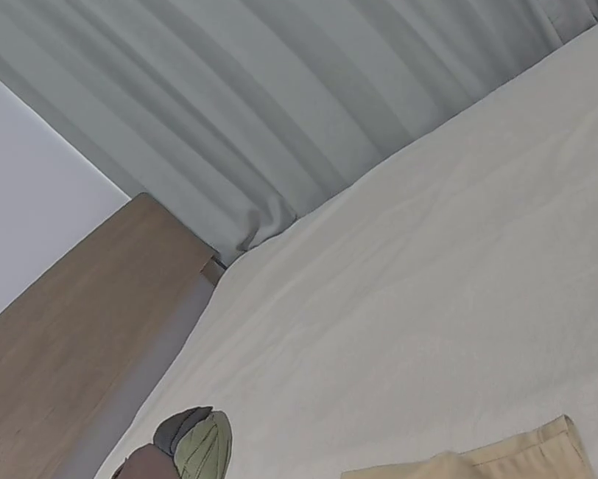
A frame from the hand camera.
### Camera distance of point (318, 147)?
123.1 centimetres

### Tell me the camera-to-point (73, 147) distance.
140.1 centimetres

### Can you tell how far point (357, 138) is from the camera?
120.8 centimetres

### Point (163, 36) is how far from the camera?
115.2 centimetres

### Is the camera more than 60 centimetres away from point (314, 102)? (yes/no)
yes

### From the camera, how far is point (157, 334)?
117.4 centimetres

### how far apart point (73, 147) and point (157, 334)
86.9 centimetres

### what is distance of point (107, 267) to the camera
117.4 centimetres

